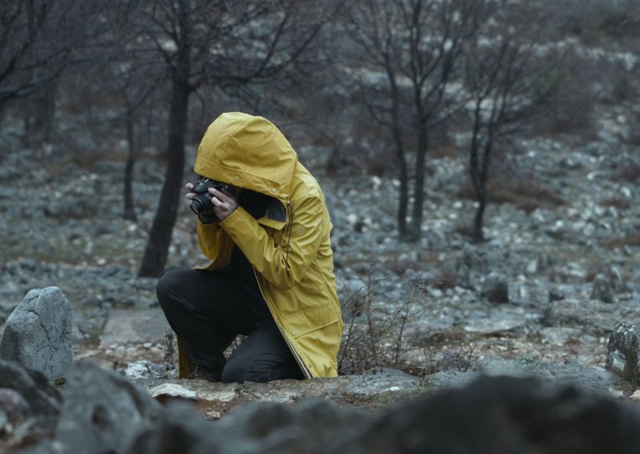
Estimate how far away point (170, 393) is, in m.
3.922
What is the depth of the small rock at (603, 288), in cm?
957.0
